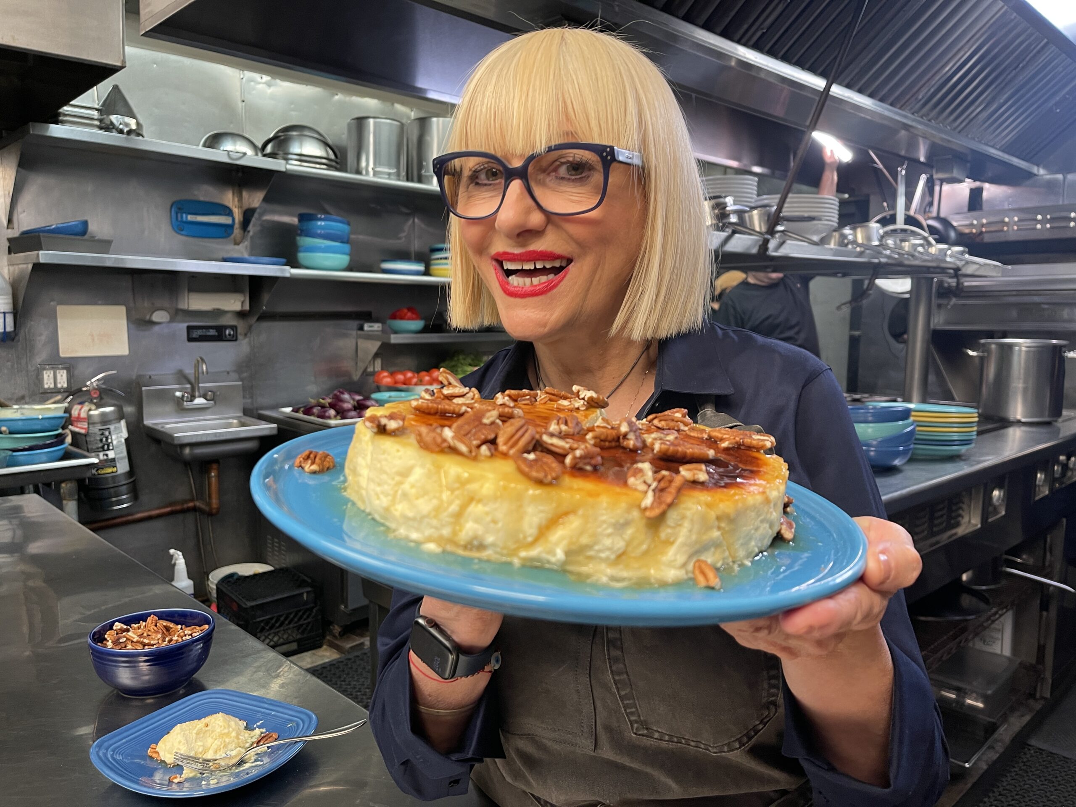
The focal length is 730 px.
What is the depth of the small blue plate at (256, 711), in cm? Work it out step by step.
Edge pixels: (118, 784), (299, 707)
Physical size ≈ 32.0 cm
Size in pixels = √((299 - 118)² + (784 - 707)²) = 197 px
Depth = focal length · physical size / size in pixels = 730 · 32.0 / 197 = 118.6 cm
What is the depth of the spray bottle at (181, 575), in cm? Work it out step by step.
Edge pixels: (170, 549), (191, 595)
Physical size ≈ 30.9 cm
Size in pixels = √((191 - 170)² + (595 - 549)²) = 51 px
Depth = focal length · physical size / size in pixels = 730 · 30.9 / 51 = 442.3 cm
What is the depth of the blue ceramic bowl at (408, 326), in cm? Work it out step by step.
Edge pixels: (386, 323), (425, 324)
Physical size ≈ 28.9 cm
Size in pixels = √((425 - 386)² + (324 - 323)²) = 39 px
Depth = focal length · physical size / size in pixels = 730 · 28.9 / 39 = 540.9 cm
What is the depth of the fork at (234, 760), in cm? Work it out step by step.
Edge pixels: (173, 756), (366, 722)
Physical size ≈ 30.5 cm
Size in pixels = √((366 - 173)² + (756 - 722)²) = 196 px
Depth = focal length · physical size / size in pixels = 730 · 30.5 / 196 = 113.6 cm
